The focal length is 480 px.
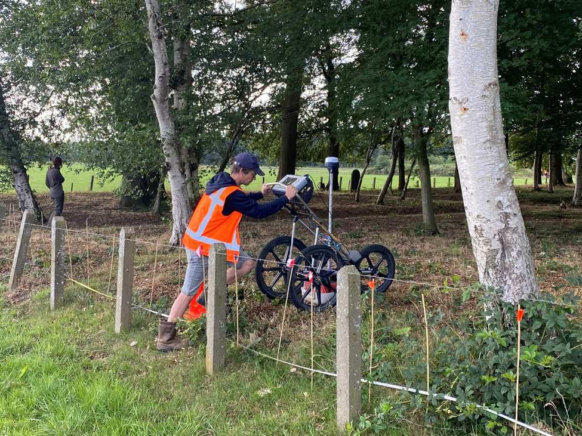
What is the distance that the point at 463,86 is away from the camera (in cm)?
357

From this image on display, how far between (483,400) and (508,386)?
0.20 m

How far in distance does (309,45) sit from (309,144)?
40.0ft

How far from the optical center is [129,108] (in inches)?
396

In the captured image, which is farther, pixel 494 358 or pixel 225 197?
pixel 225 197

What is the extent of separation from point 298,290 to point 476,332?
2.16 m

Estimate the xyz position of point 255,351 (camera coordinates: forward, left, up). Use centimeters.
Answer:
(414, 30, -115)

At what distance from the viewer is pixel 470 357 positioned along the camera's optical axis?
3.16 m

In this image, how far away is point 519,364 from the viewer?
9.41 feet

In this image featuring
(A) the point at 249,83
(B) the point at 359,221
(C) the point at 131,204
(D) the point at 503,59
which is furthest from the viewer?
(C) the point at 131,204

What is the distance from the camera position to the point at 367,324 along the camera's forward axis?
4397mm

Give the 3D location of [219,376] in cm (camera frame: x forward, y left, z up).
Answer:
(385, 57, -127)

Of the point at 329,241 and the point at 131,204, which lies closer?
the point at 329,241

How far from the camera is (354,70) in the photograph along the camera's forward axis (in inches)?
433

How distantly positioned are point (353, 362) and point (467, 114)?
197cm

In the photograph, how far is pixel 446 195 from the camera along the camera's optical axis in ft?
82.2

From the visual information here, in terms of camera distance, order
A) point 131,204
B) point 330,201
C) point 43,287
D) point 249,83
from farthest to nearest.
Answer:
1. point 131,204
2. point 249,83
3. point 43,287
4. point 330,201

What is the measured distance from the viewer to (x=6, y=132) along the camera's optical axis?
12632 mm

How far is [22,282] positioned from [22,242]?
586 millimetres

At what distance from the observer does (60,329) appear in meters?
4.99

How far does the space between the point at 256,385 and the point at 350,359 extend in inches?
42.9

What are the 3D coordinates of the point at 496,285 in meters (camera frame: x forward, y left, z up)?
(3.51, -1.47, -0.48)
